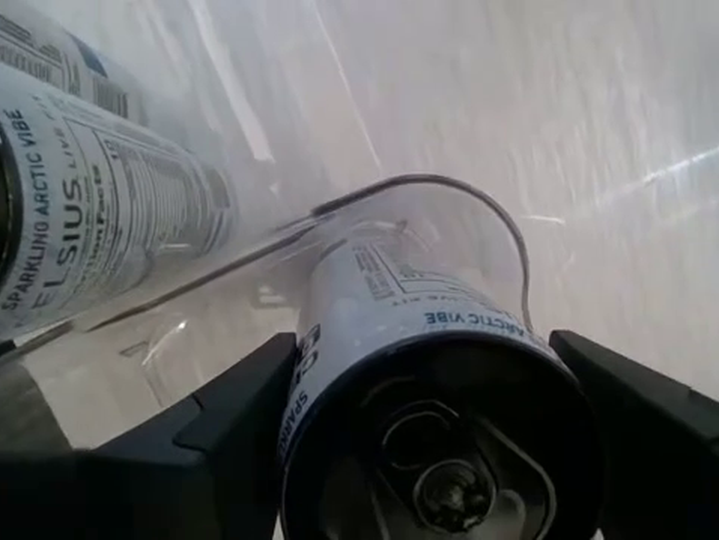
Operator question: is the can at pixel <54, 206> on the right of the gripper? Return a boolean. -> false
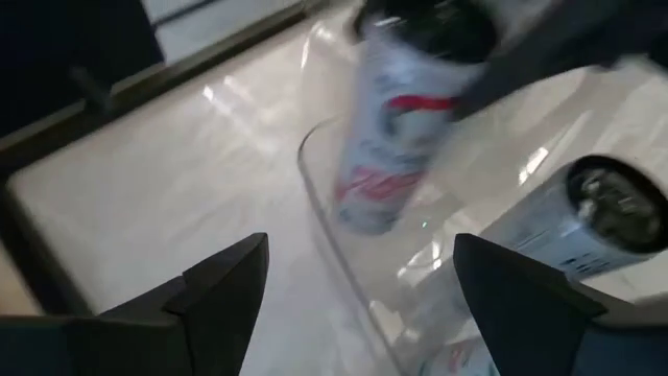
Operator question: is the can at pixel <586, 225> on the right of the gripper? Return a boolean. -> true
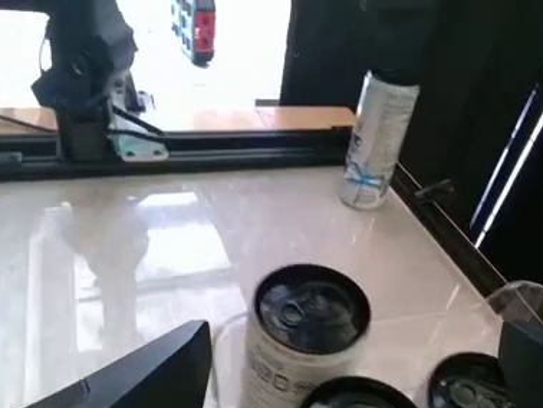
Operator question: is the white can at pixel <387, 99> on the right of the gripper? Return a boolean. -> true
